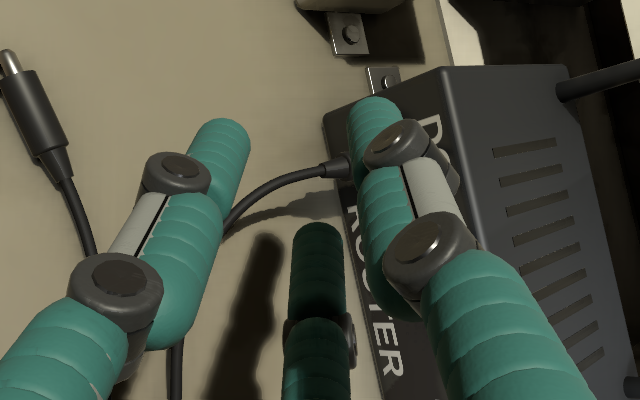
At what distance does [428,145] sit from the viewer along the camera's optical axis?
129 millimetres

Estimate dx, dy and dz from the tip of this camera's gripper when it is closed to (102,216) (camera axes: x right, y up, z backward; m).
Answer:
(-0.072, -0.008, -0.045)

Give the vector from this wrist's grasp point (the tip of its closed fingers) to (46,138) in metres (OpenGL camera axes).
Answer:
(-0.083, 0.017, -0.026)

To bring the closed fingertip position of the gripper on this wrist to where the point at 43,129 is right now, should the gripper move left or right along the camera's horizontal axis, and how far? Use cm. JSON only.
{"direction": "left", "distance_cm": 8.4}

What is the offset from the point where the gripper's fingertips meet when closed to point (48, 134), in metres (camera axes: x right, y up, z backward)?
(-0.083, 0.019, -0.026)

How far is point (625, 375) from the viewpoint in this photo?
278mm

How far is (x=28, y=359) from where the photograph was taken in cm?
8.0

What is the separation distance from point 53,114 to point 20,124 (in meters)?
0.010

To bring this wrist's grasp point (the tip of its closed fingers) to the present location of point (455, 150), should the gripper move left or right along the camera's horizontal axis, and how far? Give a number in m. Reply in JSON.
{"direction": "right", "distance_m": 0.056}

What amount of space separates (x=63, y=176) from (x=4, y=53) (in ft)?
0.140

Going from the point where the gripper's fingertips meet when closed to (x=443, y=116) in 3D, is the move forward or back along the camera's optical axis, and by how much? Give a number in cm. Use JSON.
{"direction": "forward", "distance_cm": 6.2}

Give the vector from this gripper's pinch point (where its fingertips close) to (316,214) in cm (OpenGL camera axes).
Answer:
(0.3, -0.9, -10.7)

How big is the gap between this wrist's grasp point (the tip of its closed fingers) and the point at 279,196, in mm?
96

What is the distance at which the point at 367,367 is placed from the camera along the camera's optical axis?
0.915ft

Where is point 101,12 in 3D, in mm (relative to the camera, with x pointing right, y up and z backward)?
(-81, 70, -223)

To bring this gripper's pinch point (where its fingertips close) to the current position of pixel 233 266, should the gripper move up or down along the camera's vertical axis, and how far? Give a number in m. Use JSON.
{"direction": "down", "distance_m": 0.029}

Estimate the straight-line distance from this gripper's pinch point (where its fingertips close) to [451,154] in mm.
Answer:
84

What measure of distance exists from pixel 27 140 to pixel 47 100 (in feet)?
0.048

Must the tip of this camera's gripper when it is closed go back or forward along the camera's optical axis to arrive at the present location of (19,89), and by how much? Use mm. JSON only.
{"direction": "forward", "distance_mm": 23}

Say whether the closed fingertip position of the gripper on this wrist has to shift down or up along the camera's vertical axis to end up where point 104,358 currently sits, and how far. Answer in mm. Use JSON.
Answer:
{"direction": "down", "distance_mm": 25}
